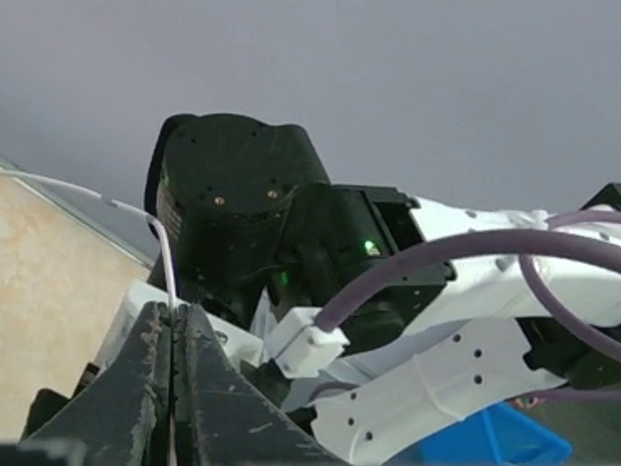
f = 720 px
[request] Between the surface at x=338, y=428 and the surface at x=600, y=231, how far is it in cm? A rough figure will do.
[reply] 27
[request] how far between the surface at x=84, y=299 and the surface at x=257, y=52
In cm, please. A rough figure will do.
[reply] 32
[request] Camera distance of the surface at x=398, y=106 in cm? A rough figure will do.
[reply] 81
